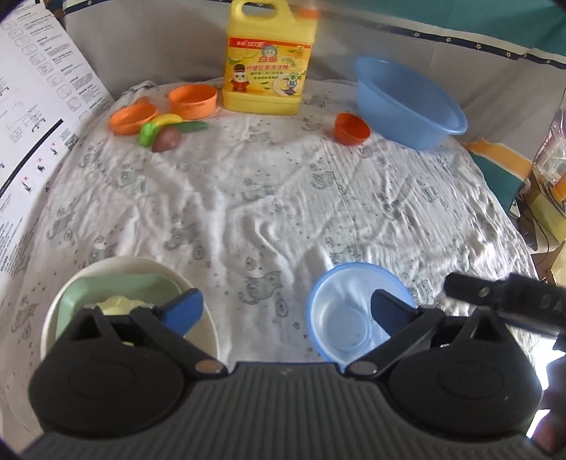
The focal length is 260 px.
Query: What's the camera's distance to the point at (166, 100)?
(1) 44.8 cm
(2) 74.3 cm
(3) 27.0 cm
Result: (1)
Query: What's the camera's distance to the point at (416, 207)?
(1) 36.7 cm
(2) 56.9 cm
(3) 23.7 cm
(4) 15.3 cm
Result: (1)
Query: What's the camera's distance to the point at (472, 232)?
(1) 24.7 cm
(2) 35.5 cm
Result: (2)
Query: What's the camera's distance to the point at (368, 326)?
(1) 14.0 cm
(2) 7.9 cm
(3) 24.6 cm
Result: (3)
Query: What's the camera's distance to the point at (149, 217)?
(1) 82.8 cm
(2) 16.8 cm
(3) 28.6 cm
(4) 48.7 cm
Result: (3)
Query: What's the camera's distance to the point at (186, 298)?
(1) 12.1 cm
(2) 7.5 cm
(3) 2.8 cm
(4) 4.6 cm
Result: (1)
